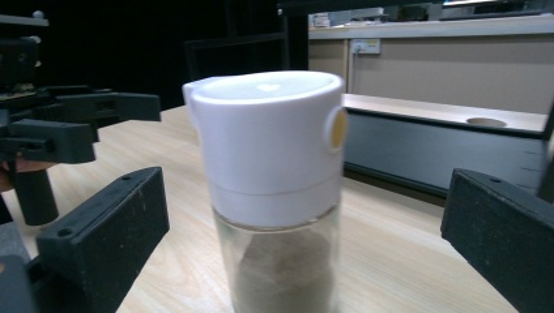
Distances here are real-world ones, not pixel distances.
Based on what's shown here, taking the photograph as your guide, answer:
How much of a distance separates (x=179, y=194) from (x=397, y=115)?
32.5cm

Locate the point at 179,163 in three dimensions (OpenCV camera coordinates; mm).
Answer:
(-115, 8, 339)

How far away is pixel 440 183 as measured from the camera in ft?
0.84

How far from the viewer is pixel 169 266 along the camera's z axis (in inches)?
7.53

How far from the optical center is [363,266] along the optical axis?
180 millimetres

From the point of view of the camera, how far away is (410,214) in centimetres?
22.4

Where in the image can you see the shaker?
(275, 196)

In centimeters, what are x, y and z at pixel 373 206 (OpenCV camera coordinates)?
(8.0, 4.2, 23.7)

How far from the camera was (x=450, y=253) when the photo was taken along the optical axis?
0.18 meters

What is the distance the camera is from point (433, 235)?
20.1 cm

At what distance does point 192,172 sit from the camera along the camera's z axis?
1.037 ft

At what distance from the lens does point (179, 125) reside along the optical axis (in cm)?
47.7
